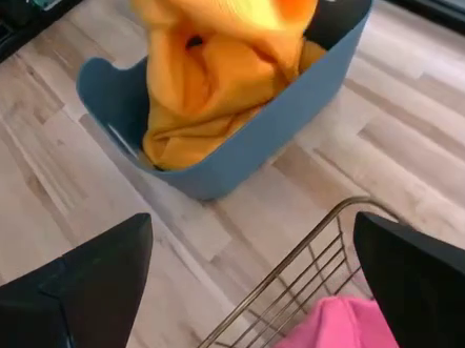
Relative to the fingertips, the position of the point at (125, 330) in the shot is lower.
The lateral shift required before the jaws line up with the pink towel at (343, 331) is 3 inches right.
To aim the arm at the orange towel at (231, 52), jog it 0 inches left and 2 inches up.
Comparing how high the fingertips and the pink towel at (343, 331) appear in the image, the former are higher.
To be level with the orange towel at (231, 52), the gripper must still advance 10 inches.
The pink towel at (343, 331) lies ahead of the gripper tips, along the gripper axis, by 5 inches.
